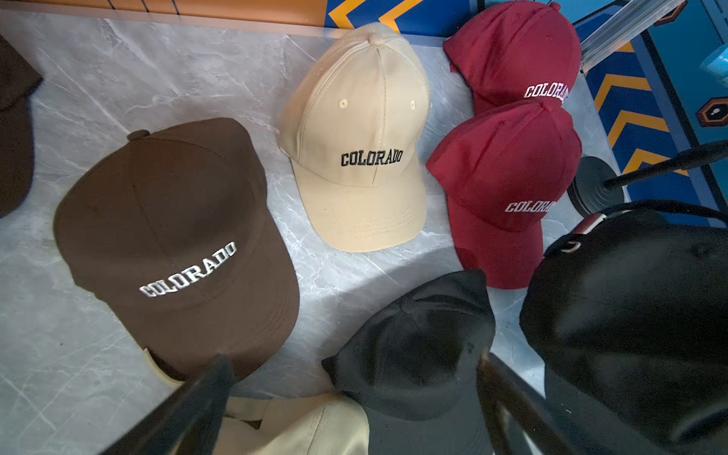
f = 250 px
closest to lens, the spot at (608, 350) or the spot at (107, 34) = spot at (608, 350)
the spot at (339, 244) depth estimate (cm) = 31.1
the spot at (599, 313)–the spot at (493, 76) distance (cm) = 34.7
